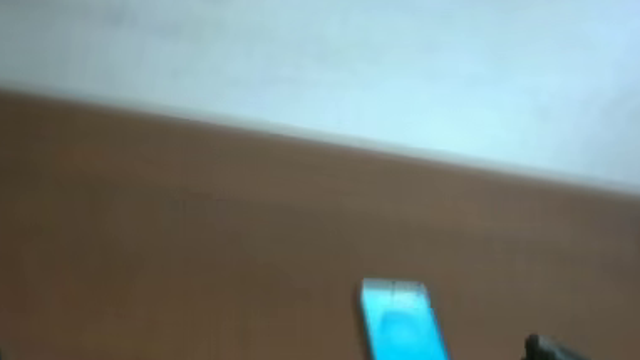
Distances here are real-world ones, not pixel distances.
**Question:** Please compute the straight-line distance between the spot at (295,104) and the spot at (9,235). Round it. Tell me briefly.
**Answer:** About 15 inches, straight-line.

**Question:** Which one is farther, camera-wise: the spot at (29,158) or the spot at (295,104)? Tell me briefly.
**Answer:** The spot at (295,104).

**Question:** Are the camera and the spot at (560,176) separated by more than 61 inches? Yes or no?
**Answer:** No.

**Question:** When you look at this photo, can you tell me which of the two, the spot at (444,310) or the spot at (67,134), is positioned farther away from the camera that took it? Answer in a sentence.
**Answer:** My answer is the spot at (67,134).

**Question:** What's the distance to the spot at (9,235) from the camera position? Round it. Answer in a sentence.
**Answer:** The spot at (9,235) sits about 19 inches away.

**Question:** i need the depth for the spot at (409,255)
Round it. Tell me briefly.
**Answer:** Maybe 23 inches.

